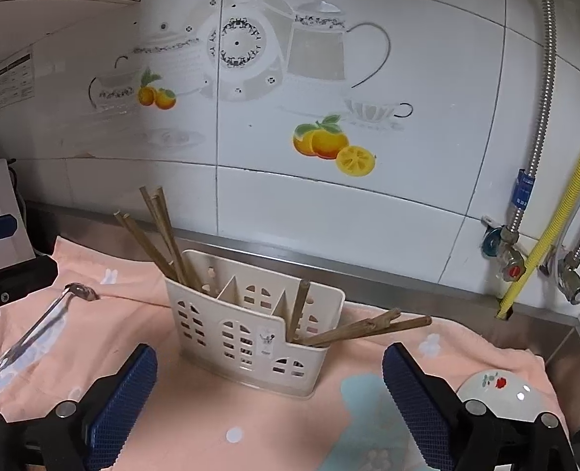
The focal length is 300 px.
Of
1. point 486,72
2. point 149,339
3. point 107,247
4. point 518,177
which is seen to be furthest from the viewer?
point 107,247

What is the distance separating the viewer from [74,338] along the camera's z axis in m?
0.361

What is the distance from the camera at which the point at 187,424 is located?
29.0cm

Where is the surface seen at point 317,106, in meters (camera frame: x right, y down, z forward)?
(0.033, -0.148, 0.325)

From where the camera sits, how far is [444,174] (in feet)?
1.067

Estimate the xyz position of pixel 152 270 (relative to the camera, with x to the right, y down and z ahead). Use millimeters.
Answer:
(-219, 54, 448)

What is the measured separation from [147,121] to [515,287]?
579mm

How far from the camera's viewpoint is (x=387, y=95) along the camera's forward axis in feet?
0.984

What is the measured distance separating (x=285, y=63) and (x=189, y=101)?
133 mm

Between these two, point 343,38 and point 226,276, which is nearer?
point 343,38

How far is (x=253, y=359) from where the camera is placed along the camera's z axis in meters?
0.322

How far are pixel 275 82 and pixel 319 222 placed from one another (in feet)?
0.610

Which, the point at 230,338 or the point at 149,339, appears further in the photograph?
the point at 149,339

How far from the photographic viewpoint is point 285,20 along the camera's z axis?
28.0 centimetres

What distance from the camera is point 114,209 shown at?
1.532ft

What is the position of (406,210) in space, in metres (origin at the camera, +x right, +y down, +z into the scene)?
(0.146, -0.033, 0.359)

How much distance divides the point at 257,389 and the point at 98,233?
383 mm

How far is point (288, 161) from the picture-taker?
1.200 feet

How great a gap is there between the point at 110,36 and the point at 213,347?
1.525ft

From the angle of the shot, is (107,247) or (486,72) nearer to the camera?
(486,72)

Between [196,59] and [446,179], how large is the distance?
0.336m

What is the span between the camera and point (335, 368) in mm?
390

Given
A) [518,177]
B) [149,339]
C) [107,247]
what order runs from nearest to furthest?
[518,177] → [149,339] → [107,247]
